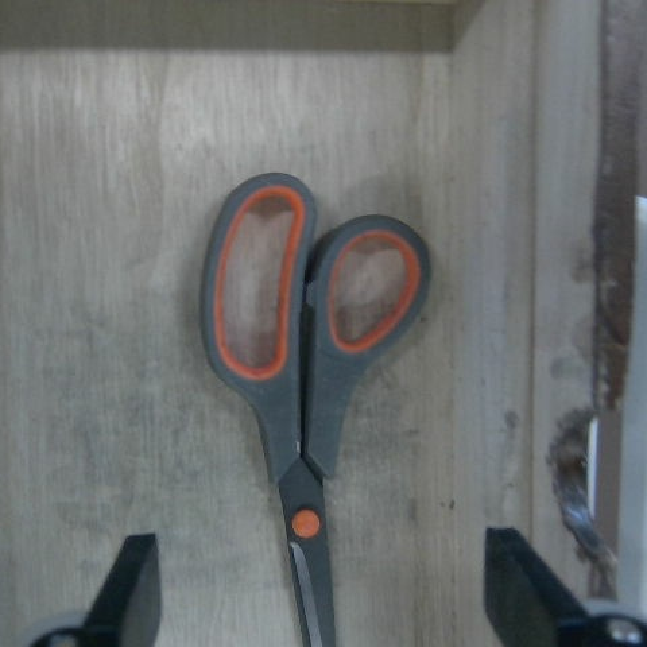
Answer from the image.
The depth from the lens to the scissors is 21.3 cm.
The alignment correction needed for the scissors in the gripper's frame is 0.3 cm to the left and 3.1 cm up.
